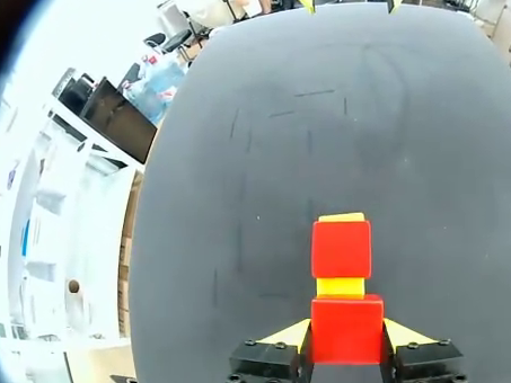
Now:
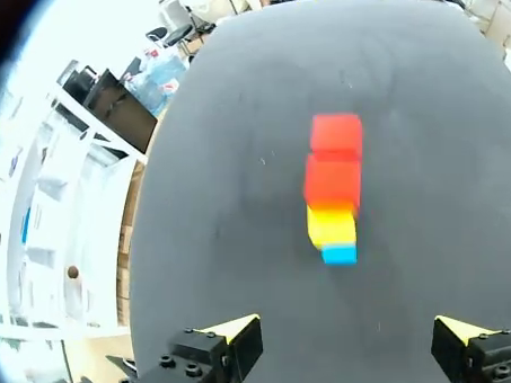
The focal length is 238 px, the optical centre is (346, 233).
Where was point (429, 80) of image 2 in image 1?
[441, 106]
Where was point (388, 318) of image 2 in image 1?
hidden
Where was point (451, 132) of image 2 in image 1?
[464, 169]
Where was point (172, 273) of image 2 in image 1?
[170, 312]
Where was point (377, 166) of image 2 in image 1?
[383, 211]
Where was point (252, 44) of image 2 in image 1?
[250, 57]
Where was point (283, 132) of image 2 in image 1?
[282, 167]
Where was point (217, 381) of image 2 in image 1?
on the gripper
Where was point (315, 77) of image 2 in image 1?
[317, 100]
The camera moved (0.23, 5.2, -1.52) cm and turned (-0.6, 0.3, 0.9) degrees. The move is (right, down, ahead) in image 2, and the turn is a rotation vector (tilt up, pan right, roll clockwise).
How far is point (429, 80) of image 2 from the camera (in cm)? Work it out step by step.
Match in image 1: (441, 106)
Lens distortion: too large to triangulate
Depth ≈ 30.3 cm
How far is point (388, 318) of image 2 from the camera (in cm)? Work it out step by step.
Match in image 1: hidden, so can't triangulate
Depth ≈ 23.2 cm
